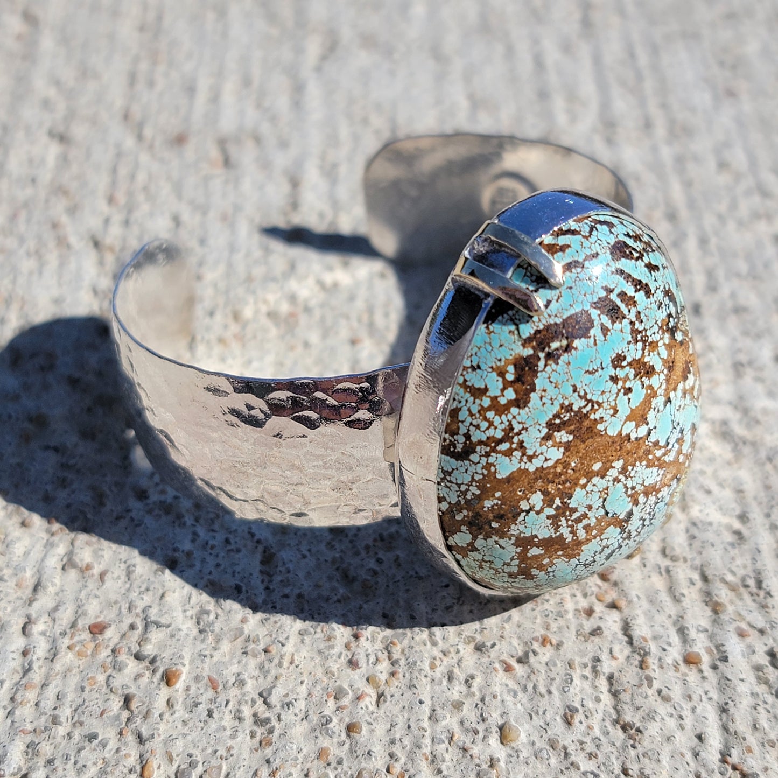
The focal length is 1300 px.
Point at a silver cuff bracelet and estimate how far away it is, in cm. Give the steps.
Location: (477, 391)
Edge pixels: (136, 414), (692, 349)
Apparent size = √((692 - 136)² + (414 - 349)²) = 560 px
Actual size ≈ 6.2 cm
Distance from the camera = focal length × actual size / apparent size = 1300 × 6.2 / 560 = 14.4 cm
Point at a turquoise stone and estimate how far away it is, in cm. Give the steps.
Location: (571, 413)
Edge pixels: (505, 590), (639, 223)
Apparent size = √((639 - 505)² + (590 - 223)²) = 391 px
Actual size ≈ 4.2 cm
Distance from the camera = focal length × actual size / apparent size = 1300 × 4.2 / 391 = 14.0 cm
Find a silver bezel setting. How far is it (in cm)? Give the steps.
Location: (448, 367)
Edge pixels: (407, 529), (538, 193)
Apparent size = √((538 - 407)² + (529 - 193)²) = 361 px
Actual size ≈ 3.9 cm
Distance from the camera = focal length × actual size / apparent size = 1300 × 3.9 / 361 = 14.0 cm
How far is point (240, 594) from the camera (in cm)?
16.5
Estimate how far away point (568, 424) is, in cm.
13.8
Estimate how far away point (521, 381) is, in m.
0.136
